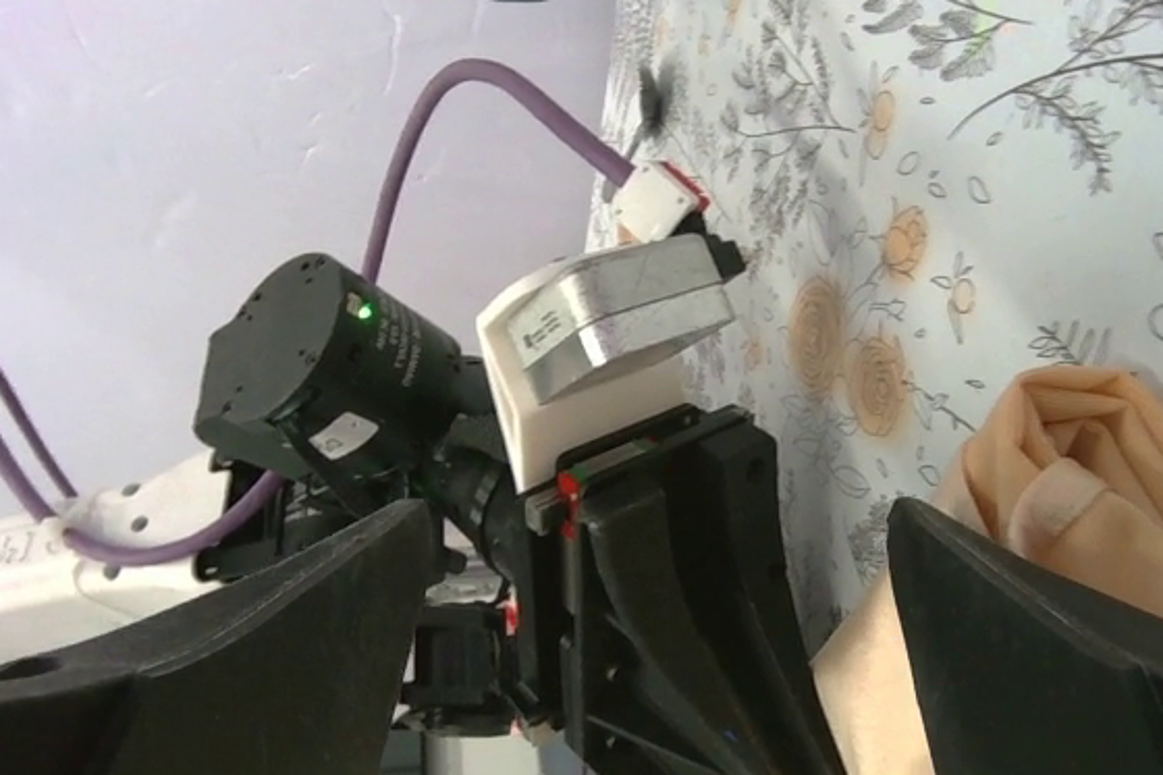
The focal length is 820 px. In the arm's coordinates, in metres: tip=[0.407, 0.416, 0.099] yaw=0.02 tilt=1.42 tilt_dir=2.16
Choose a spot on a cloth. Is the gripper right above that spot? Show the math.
Cloth: at (1076, 474)
Spot straight below the gripper: (1016, 515)
Offset right in the picture ≈ 0.041 m
Offset up in the picture ≈ 0.007 m
Picture right, in the arm's axes = (cos(yaw), sin(yaw)) = (cos(0.02), sin(0.02)) = (1.000, 0.020)
Picture up, in the arm's axes = (-sin(yaw), cos(yaw)) = (-0.020, 1.000)
Move = offset right × picture right + offset up × picture up = 0.041 × (1.000, 0.020) + 0.007 × (-0.020, 1.000) = (0.041, 0.008) m
Goal = tip + move = (0.407, 0.416) + (0.041, 0.008) = (0.448, 0.424) m
Distance to move = √(0.041² + 0.008²) = 0.042 m
Lined up (within 0.02 m)? 0.042 ≥ 0.02, so no
